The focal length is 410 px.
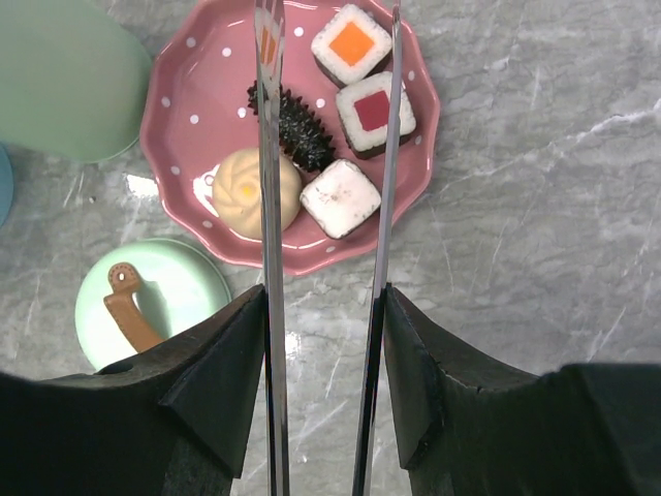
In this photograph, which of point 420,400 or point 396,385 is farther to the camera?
point 396,385

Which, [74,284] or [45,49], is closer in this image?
[45,49]

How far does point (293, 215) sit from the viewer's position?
0.261 m

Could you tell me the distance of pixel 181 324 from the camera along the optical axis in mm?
273

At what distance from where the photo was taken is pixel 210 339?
94 mm

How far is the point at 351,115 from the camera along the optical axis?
0.249 metres

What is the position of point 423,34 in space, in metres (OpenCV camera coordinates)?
(0.059, -0.145, 0.277)

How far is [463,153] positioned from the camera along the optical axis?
0.276 meters

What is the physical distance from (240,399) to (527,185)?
0.787ft

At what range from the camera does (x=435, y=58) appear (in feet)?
0.908

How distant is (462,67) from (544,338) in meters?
0.192

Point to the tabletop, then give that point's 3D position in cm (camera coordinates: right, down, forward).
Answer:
(516, 258), at (12.1, 0.9, 27.4)

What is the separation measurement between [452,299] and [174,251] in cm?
19.4

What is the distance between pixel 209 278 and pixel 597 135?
279 mm

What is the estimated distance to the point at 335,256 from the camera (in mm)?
262

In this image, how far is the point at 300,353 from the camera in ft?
0.948

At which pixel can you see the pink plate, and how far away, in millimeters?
[176,114], 282 millimeters

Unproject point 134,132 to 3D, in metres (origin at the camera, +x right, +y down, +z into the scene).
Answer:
(-0.146, -0.081, 0.290)

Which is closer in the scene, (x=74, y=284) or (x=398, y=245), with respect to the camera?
(x=398, y=245)
